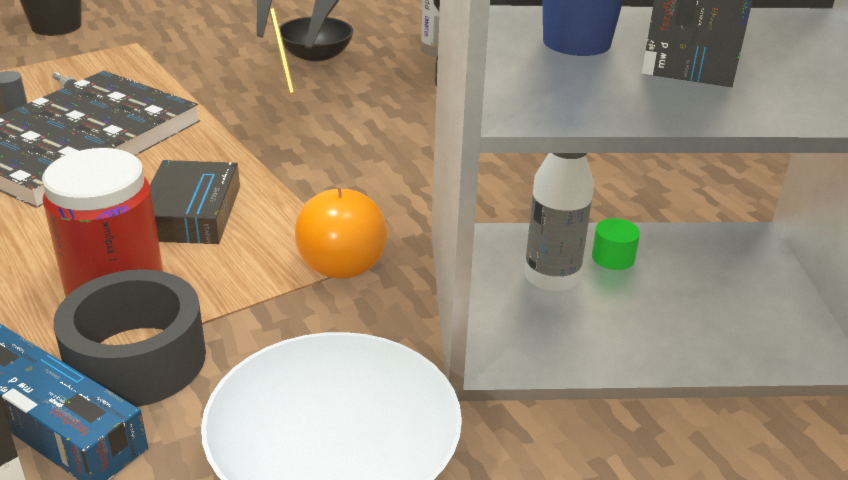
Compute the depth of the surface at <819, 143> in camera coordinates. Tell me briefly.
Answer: It's 590 mm away.
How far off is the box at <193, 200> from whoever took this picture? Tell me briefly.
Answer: Roughly 862 mm from the viewpoint.
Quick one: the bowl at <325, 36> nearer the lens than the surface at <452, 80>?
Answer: No.
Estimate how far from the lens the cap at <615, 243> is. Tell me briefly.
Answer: Roughly 808 mm.
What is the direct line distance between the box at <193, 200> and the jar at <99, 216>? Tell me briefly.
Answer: My estimate is 153 mm.
